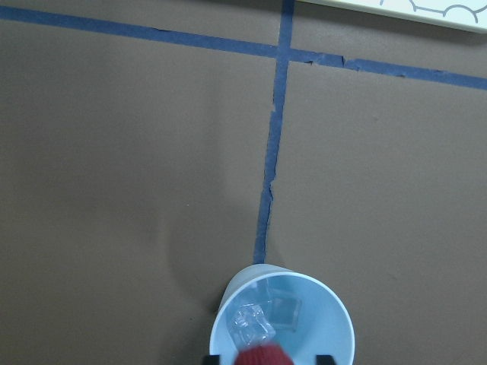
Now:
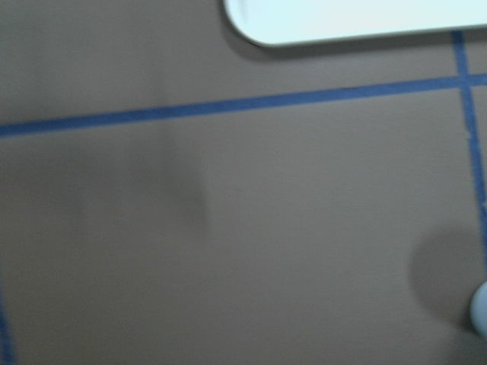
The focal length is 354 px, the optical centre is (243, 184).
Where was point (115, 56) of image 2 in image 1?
out of view
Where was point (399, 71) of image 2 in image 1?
[217, 26]
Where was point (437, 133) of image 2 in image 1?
[240, 98]
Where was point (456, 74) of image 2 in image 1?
[277, 44]
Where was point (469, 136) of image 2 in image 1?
[274, 109]
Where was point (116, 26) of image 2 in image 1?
out of view
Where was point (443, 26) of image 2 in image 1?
out of view
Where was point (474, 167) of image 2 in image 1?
[271, 142]
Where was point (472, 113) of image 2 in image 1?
[283, 87]
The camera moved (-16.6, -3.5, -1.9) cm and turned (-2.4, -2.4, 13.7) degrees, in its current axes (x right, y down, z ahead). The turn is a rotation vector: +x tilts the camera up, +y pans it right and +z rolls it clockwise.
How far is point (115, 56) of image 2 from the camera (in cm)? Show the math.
In image 1: out of view, so can't triangulate
Estimated depth ~ 28.0 cm
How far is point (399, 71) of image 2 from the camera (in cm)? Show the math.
In image 1: (217, 26)
Lens distortion: small
With the camera's turn undone = (217, 26) rotated by (2.4, 2.4, -13.7) degrees = (192, 18)
Shift in x = 192 - 399 = -207 px
Pixels from centre = 192 - 243 = -51 px
Depth = (focal length * move right - pixels from centre * move ahead) / shift = (354 * (-16.6) - (-51) * (-1.9)) / (-207) = (-5876.4 - 96.9) / (-207) = -5973.3 / (-207) = 28.9 cm
